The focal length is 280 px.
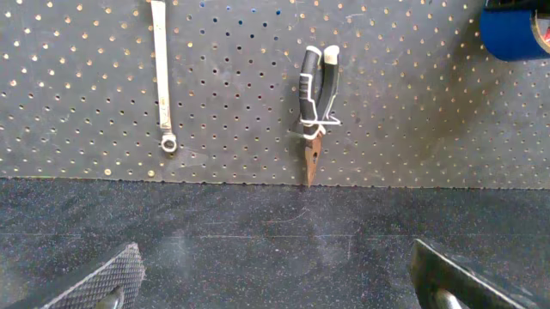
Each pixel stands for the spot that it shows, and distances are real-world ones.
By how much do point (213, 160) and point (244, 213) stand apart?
0.079 metres

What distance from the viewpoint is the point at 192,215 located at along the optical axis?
12.32 inches

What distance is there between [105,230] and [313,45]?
0.292 m

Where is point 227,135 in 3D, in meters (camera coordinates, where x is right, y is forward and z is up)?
(-0.051, 0.339, 0.024)

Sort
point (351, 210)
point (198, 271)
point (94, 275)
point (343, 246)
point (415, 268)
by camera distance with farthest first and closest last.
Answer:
1. point (351, 210)
2. point (343, 246)
3. point (198, 271)
4. point (415, 268)
5. point (94, 275)

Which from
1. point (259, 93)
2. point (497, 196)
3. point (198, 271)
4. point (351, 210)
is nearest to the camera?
point (198, 271)

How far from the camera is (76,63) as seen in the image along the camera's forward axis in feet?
0.941

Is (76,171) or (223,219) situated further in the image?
(76,171)

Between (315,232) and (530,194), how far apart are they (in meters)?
0.362

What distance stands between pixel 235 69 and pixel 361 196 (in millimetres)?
229

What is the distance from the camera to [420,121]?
35.6 centimetres

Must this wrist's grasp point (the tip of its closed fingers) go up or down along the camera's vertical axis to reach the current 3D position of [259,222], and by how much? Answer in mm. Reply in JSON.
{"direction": "down", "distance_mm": 40}

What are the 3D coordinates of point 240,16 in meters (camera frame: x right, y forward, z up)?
(-0.030, 0.284, 0.142)

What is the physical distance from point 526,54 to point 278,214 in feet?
1.022

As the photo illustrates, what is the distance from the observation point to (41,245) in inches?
10.25

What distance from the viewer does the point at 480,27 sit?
1.016ft

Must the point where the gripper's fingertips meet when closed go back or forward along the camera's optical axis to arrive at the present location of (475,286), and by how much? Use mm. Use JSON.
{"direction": "back", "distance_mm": 29}

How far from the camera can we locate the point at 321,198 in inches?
14.24

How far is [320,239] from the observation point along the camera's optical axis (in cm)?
30.2

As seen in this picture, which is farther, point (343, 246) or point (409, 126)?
point (409, 126)

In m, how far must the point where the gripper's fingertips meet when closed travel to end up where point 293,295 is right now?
0.172

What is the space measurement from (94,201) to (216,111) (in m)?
0.174

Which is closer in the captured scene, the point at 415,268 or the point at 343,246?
the point at 415,268

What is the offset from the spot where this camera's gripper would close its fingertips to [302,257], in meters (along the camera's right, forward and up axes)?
(0.033, 0.182, -0.066)

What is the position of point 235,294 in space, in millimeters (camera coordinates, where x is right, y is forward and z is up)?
(-30, 238, -120)

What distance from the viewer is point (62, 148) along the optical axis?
1.064 feet

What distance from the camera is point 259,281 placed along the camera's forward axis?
0.824ft
